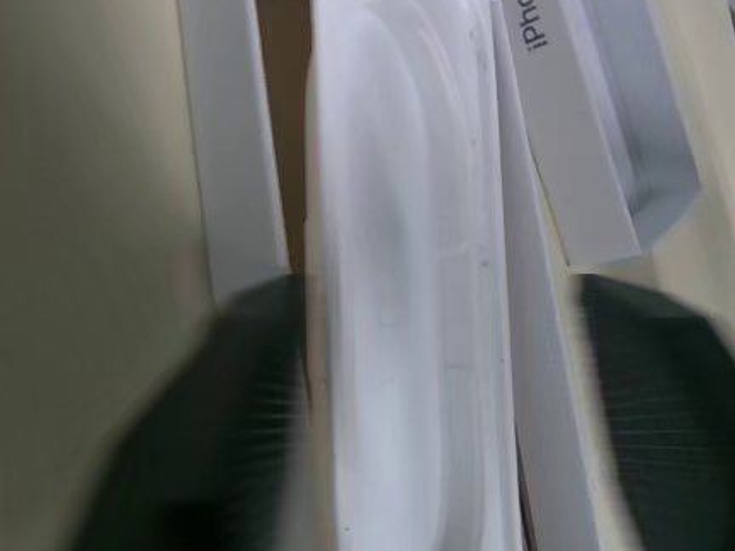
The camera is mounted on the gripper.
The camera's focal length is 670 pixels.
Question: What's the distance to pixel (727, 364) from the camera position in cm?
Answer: approximately 7.3 centimeters

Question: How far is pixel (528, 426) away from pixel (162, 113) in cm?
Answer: approximately 12.1 centimeters

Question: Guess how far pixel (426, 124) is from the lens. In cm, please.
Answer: approximately 15.6 centimeters

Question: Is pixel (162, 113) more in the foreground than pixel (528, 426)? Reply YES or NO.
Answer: YES

